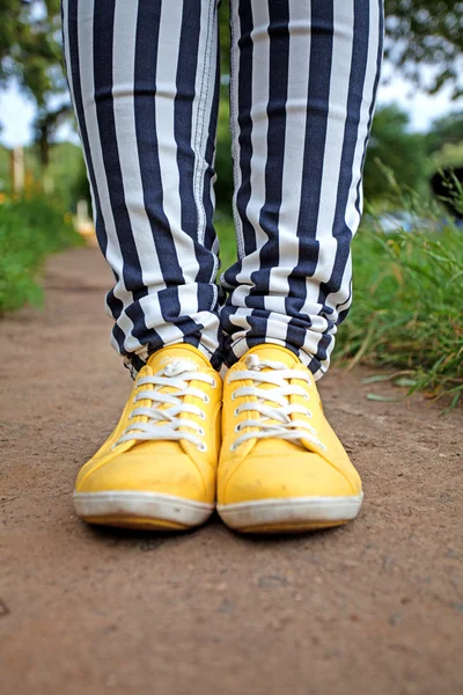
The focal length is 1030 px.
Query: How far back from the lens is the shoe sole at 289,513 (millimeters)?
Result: Roughly 679 millimeters.
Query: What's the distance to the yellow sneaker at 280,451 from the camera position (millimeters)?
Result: It's 720 millimeters away.
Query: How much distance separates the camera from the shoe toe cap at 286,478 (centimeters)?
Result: Looks like 69 centimeters.
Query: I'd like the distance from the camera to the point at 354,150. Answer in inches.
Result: Estimated at 31 inches.
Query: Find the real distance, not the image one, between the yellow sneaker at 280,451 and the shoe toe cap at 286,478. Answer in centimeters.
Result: Roughly 3 centimeters in a straight line.
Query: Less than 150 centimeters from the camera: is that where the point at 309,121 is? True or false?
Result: true
